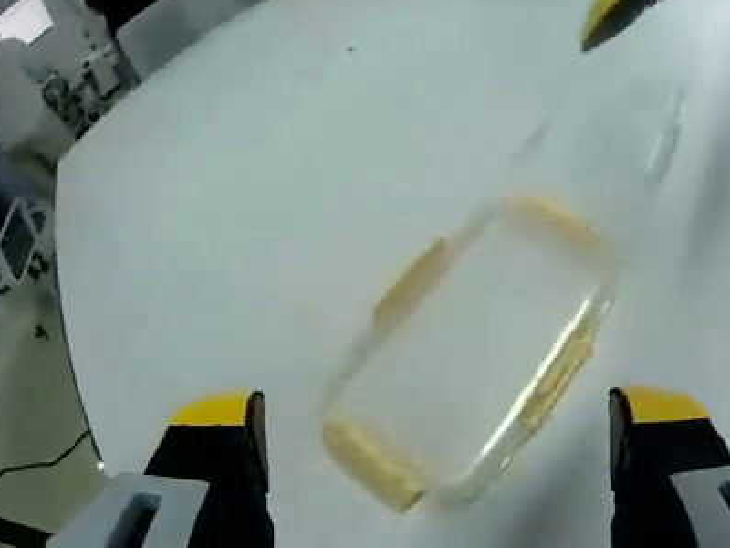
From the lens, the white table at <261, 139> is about 15.6in away.
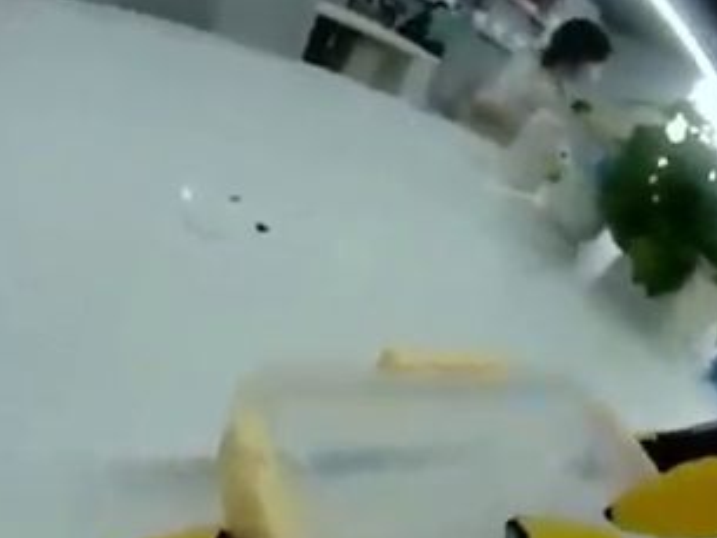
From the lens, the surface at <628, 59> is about 185.2in away.
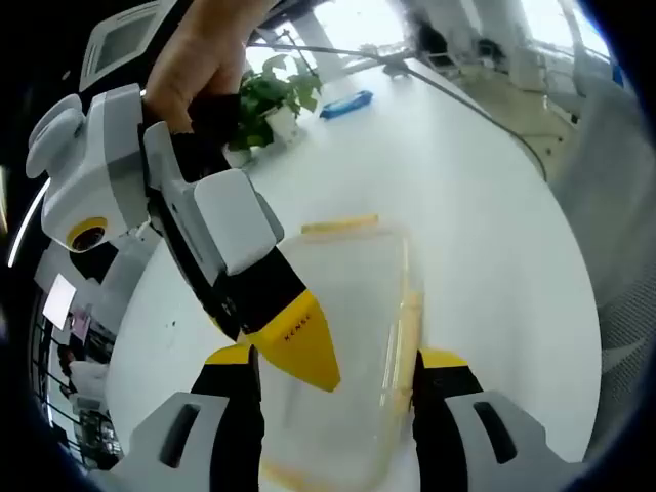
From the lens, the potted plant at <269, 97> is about 18.3in away.
